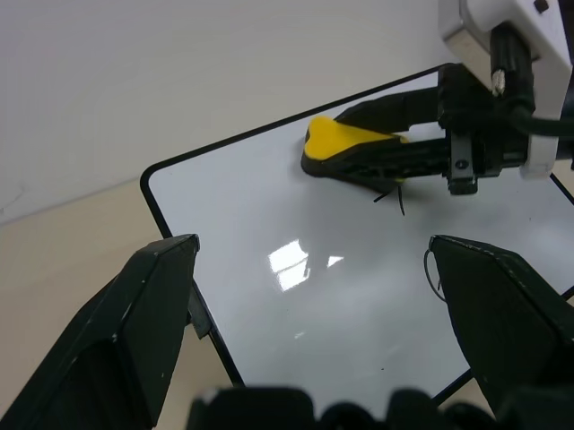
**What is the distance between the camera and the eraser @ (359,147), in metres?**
The camera is 0.191 metres from the eraser @ (359,147).

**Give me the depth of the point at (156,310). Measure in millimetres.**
It's about 72 millimetres away.

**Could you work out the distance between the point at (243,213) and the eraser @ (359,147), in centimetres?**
Roughly 7.2 centimetres.

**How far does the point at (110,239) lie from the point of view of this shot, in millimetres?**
That's 312 millimetres.

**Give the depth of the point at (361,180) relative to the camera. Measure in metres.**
That's 0.210 metres.

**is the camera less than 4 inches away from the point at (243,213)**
no

